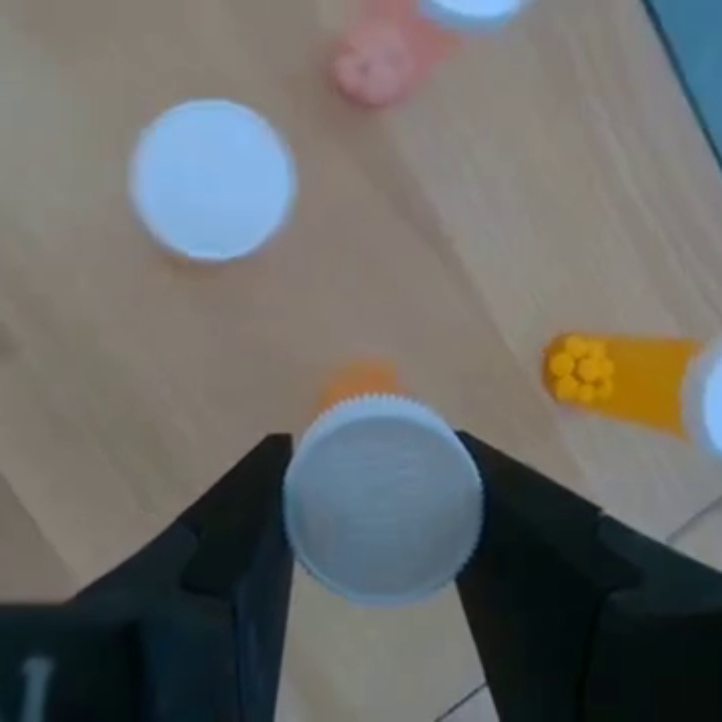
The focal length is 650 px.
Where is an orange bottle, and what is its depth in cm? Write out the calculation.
Pixel: (384, 498)
Edges: (309, 426), (454, 576)
Apparent size = sqrt((454 - 309)**2 + (576 - 426)**2) = 209 px
Real size ~ 2.6 cm
Distance from the camera = focal length * real size / apparent size = 650 * 2.6 / 209 = 8.1 cm
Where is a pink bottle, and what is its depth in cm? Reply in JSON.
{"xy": [406, 47], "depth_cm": 15.9}
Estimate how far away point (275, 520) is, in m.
0.09
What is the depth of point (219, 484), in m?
0.08
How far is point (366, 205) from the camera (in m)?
0.17
